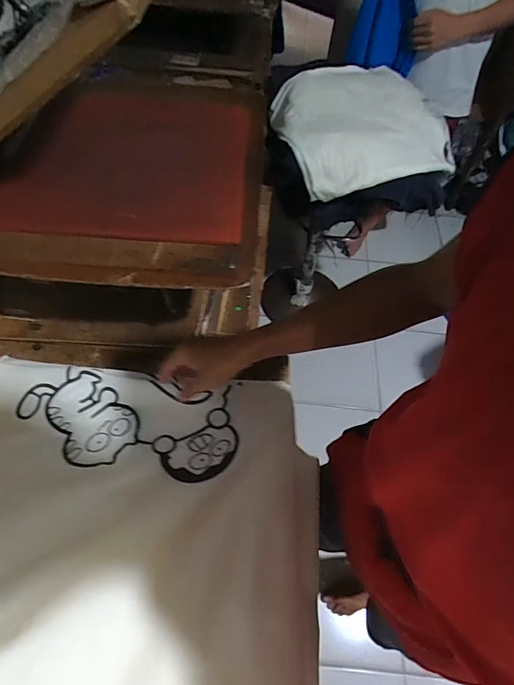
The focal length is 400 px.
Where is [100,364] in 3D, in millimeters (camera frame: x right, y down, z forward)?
(-264, 37, 680)

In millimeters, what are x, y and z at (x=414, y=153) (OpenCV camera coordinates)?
(384, -463, 981)

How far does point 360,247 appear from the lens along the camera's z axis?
6.541 feet

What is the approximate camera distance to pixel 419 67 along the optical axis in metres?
1.189

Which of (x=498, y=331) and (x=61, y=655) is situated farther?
(x=61, y=655)

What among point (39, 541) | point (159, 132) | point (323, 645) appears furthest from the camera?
point (323, 645)

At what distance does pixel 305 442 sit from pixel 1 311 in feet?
3.873

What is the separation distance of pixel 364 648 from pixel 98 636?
3.494 feet

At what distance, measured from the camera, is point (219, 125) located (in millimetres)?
834

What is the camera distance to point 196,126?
0.845 m

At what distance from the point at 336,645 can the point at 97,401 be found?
108.2cm

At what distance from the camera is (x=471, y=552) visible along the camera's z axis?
247 millimetres

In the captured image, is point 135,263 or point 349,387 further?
point 349,387

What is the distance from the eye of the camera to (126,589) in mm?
448

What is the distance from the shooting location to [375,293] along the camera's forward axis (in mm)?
475

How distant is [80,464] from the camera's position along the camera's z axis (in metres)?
0.550

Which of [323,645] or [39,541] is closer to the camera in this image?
[39,541]

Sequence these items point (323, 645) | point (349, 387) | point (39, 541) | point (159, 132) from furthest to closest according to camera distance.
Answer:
point (349, 387) > point (323, 645) > point (159, 132) > point (39, 541)

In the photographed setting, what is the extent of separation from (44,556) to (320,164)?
915 millimetres

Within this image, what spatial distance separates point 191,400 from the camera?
618mm

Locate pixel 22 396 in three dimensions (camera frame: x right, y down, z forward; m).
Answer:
(-0.356, 0.081, 0.608)

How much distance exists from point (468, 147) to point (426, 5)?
861 mm

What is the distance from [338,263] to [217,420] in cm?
147.8
